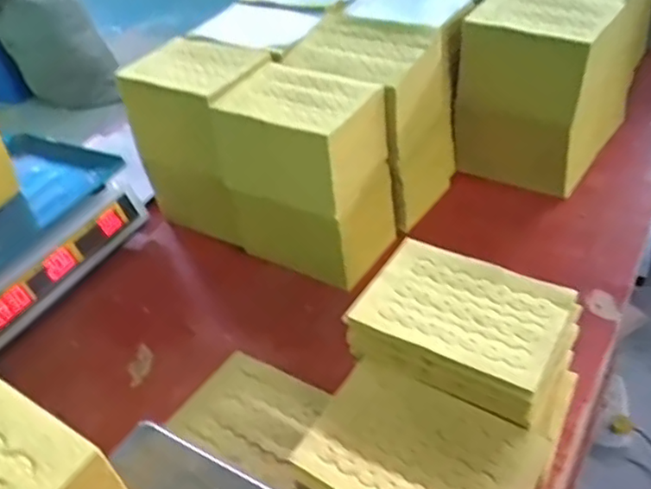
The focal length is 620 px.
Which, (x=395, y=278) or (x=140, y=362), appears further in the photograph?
(x=140, y=362)

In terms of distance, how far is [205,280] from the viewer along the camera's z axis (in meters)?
0.788

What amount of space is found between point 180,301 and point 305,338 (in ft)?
0.548

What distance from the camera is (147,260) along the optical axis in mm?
816

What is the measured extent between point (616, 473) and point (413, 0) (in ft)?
3.808

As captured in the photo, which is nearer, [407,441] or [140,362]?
[407,441]

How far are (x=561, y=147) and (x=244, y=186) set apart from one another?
428mm

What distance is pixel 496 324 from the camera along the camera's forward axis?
1.654 ft

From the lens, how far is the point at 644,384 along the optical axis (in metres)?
1.593

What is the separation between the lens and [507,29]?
2.445ft

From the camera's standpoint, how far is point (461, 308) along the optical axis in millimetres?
521

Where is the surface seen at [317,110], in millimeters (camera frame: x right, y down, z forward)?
(-9, -139, 643)

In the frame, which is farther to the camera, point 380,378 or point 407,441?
point 380,378

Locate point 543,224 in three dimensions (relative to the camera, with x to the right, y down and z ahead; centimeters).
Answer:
(27.7, -2.6, 78.9)

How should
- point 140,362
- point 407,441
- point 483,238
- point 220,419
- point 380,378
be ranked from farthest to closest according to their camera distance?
point 483,238 > point 140,362 > point 220,419 > point 380,378 > point 407,441

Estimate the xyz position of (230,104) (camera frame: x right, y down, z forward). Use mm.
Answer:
(-102, -151, 666)

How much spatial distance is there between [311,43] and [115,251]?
380 millimetres

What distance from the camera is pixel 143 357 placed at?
0.700m

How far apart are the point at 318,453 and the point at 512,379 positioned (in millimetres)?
156

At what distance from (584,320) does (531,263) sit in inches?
5.68

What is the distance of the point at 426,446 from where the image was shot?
1.538 feet

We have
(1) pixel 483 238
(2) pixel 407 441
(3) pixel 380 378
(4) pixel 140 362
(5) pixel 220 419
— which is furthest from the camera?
(1) pixel 483 238

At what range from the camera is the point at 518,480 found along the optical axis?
17.50 inches
